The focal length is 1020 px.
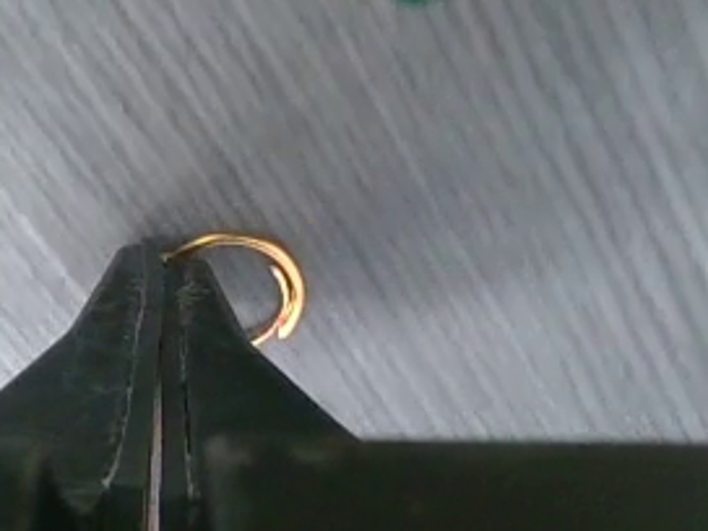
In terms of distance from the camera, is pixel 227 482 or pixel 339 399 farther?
pixel 339 399

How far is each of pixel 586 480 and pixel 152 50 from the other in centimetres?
10.3

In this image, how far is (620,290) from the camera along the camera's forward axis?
157 millimetres

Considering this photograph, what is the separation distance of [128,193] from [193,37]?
0.026m

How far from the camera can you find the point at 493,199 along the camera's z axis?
146 millimetres

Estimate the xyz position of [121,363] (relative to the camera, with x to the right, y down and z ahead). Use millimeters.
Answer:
(-23, 10, 98)

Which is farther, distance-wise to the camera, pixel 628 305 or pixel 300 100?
pixel 628 305

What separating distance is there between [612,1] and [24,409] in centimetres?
8.8

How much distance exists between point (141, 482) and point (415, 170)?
0.078m

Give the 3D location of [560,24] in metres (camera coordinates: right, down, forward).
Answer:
(0.026, -0.030, 0.132)

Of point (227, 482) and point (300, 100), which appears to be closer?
point (227, 482)

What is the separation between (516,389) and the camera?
0.167 m

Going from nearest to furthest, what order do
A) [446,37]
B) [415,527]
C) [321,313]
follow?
[415,527] → [446,37] → [321,313]

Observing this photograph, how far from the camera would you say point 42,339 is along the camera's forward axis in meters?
0.154

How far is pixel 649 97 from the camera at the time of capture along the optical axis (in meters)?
0.139

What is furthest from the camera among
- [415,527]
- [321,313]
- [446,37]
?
[321,313]

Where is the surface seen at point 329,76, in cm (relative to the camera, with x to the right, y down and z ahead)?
(-0.3, -2.5, 13.3)

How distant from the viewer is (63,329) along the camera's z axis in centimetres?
15.3

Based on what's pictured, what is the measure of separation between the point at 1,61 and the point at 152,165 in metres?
0.025

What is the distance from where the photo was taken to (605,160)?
14.4 cm

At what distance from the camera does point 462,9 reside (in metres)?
0.129

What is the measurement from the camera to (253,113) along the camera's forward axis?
0.135m
